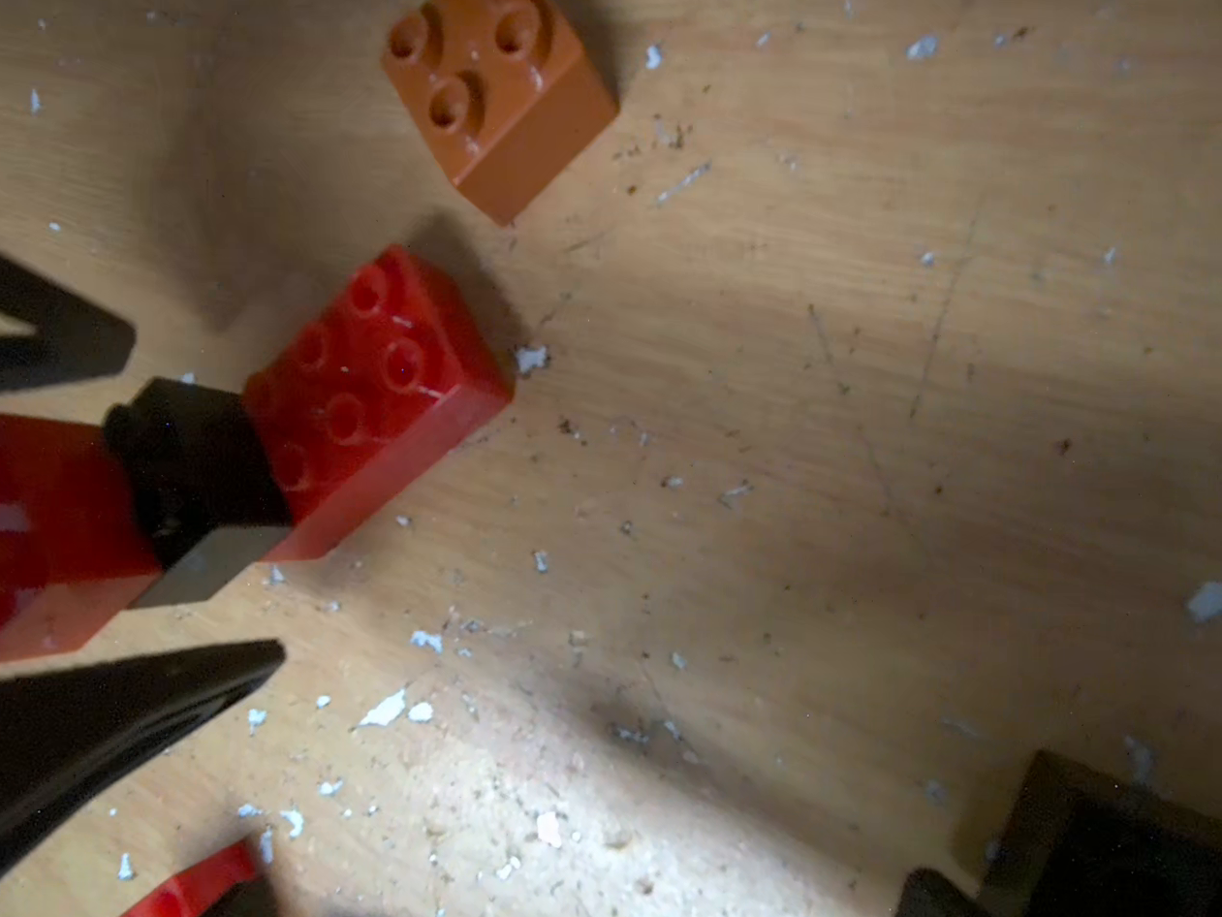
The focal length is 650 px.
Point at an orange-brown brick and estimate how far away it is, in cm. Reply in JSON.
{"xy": [495, 79], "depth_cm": 11.8}
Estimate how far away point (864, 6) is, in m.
0.11
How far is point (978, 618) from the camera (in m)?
0.10
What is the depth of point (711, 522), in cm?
12.2
